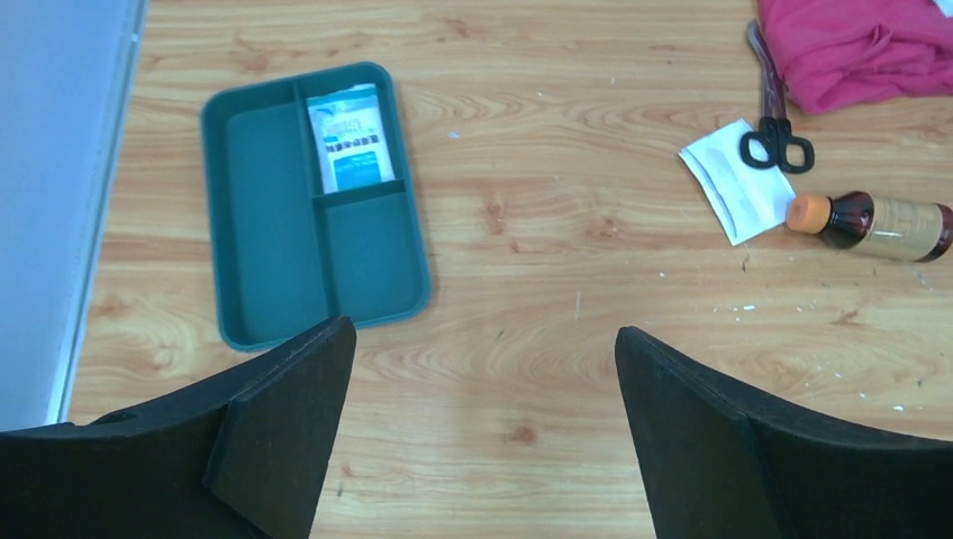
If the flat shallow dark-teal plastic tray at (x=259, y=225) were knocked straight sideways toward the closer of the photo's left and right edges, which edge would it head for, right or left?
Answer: Left
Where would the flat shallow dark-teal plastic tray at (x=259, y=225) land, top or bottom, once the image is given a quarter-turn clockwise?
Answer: Top
